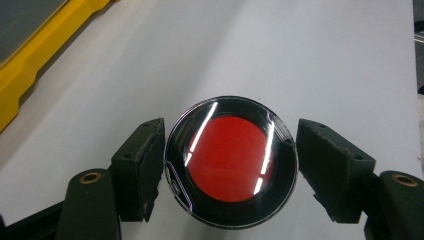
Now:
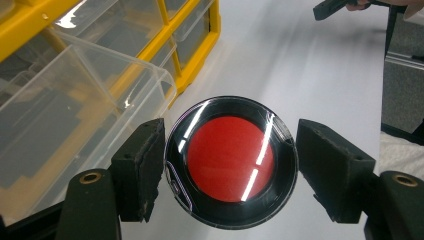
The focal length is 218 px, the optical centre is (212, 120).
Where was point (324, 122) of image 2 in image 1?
[330, 62]
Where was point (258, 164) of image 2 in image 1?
moved
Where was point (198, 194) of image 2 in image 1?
on the gripper
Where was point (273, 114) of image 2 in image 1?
moved
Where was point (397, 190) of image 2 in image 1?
on the gripper
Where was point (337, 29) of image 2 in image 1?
out of view
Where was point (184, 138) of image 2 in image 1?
moved
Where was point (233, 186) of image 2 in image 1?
moved
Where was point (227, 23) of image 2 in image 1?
out of view
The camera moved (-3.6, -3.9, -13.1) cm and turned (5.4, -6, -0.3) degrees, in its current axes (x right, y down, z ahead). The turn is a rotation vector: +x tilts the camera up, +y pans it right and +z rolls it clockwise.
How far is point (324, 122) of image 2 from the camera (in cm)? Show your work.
Match in image 1: (330, 62)
Lens distortion: small
With the camera's turn undone = (330, 62) rotated by (-5.4, 6, 0.3) degrees = (359, 81)
Disparity in y = 81 − 122 = -41 px
Pixels from centre = 81 − 120 = -39 px
Depth = (focal length × move down − pixels from centre × move ahead) ÷ disparity = (218 × (-3.9) − (-39) × (-13.1)) ÷ (-41) = (-850.2 − 510.9) ÷ (-41) = -1361.1 ÷ (-41) = 33.2 cm
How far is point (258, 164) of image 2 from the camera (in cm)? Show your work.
Match in image 1: it moved, so can't triangulate
Depth ≈ 8.4 cm
